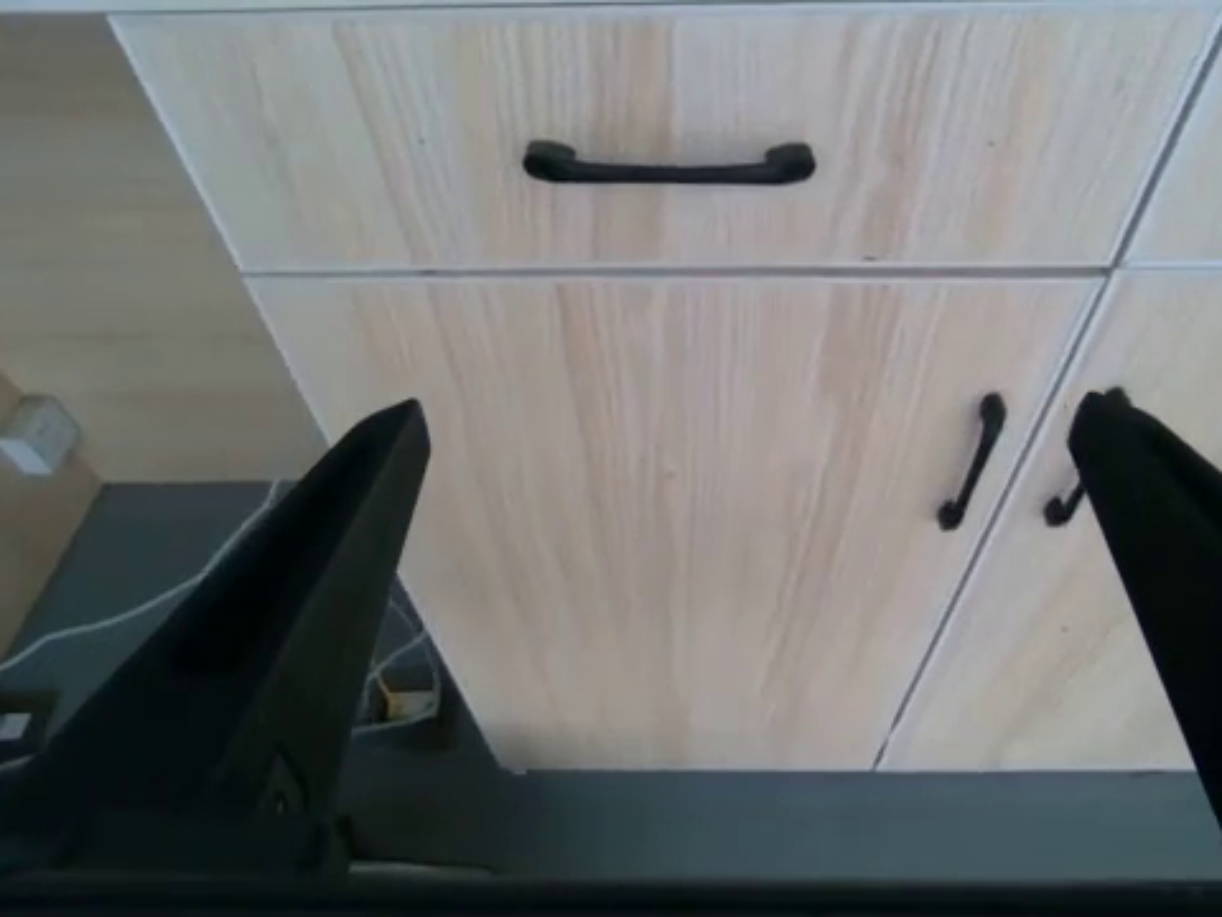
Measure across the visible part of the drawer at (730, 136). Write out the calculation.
Physical size ≈ 38.2 cm
Edge pixels: (180, 142), (1165, 133)
Apparent size = sqrt((1165 - 180)^2 + (142 - 133)^2) = 985 px
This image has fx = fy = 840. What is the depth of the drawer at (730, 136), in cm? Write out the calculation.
Depth = focal length * physical size / apparent size = 840 * 38.2 / 985 = 32.6 cm
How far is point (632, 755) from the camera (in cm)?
100.9
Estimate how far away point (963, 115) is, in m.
0.317
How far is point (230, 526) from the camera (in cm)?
133.2
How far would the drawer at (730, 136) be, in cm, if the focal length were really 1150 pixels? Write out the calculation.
Depth = focal length * physical size / apparent size = 1150 * 38.2 / 985 = 44.6 cm
